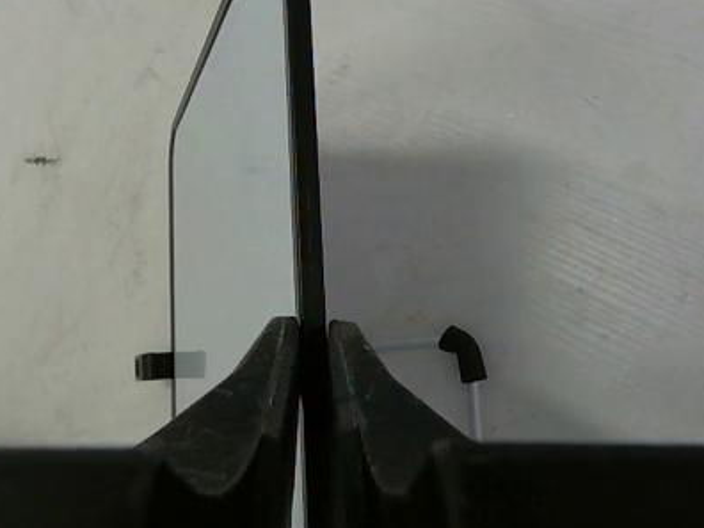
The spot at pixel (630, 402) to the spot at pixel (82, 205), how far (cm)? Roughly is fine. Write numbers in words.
Thirty centimetres
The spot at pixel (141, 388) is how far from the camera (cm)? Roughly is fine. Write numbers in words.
Thirty-seven centimetres
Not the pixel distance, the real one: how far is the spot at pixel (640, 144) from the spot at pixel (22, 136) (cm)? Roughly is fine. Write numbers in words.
Thirty-five centimetres
